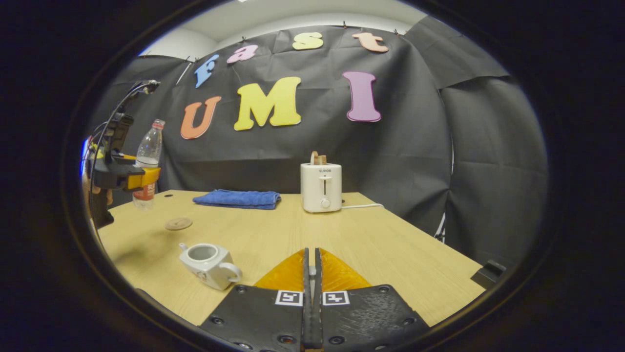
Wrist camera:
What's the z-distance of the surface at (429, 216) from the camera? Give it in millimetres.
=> 629
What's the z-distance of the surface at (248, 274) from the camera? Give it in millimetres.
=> 205
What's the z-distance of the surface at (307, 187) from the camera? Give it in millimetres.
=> 529
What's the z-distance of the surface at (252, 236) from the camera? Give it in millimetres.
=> 346
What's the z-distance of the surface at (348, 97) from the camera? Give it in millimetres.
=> 620
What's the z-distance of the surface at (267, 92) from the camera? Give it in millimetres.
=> 666
